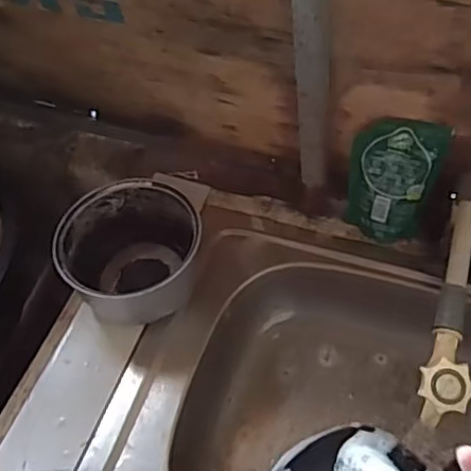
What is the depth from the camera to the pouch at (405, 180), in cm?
82.7
